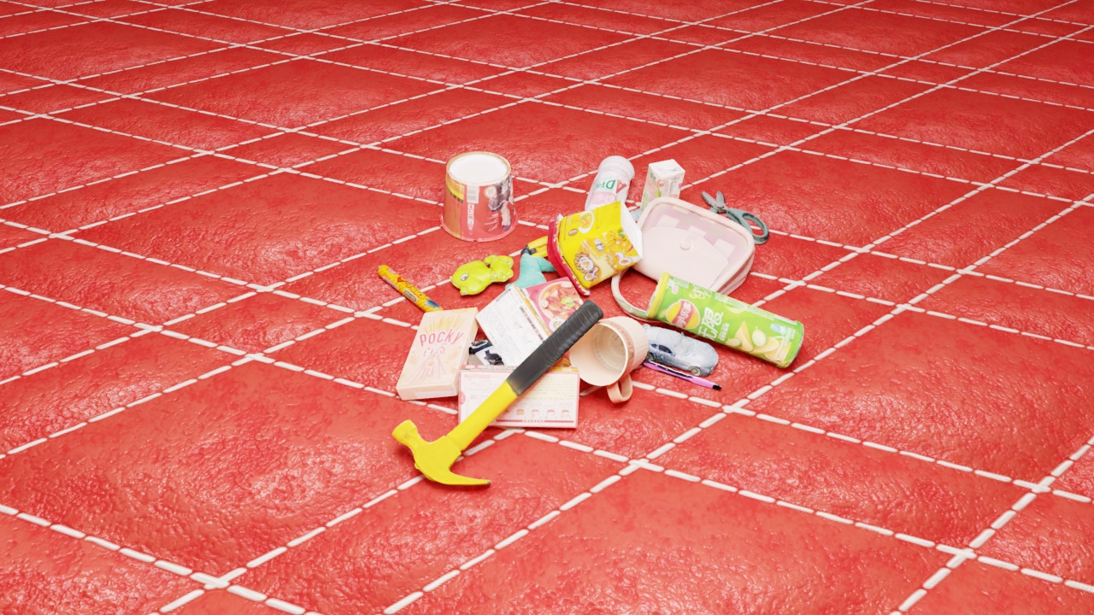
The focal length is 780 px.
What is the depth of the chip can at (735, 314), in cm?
113.2
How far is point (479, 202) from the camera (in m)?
1.290
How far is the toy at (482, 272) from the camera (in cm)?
124.1
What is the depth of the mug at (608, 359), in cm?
106.7
